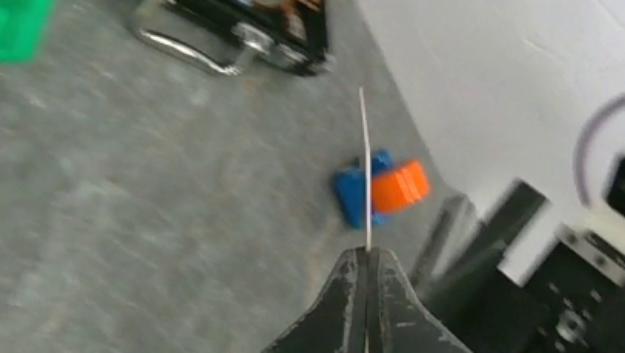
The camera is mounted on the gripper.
Depth to point 495,149, please.
Answer: approx. 81.7 cm
What's the depth to point 284,181?
Answer: approx. 56.6 cm
the camera and point 105,42 less than 100 cm apart?
Answer: yes
Point 410,86 and point 556,189: distance?
Answer: approx. 22.2 cm
How long would a straight line from point 284,181 to point 579,272 be?
Answer: approx. 27.1 cm
What's the camera depth reading for point 410,86?
Answer: approx. 80.3 cm
